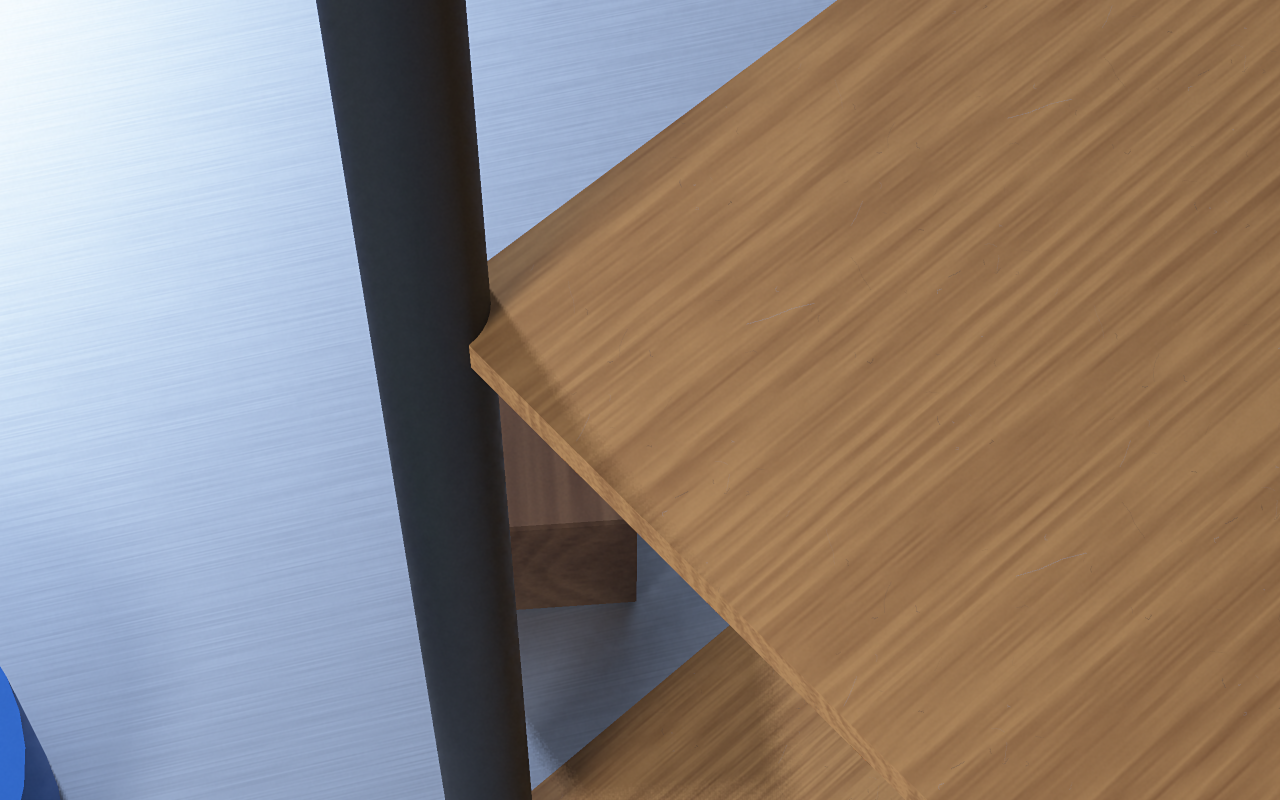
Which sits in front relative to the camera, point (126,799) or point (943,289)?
point (943,289)
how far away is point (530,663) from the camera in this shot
26.3 in
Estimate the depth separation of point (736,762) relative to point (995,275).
8.3 in
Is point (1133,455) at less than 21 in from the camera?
yep
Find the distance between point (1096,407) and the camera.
16.7 in
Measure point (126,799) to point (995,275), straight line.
11.9 in
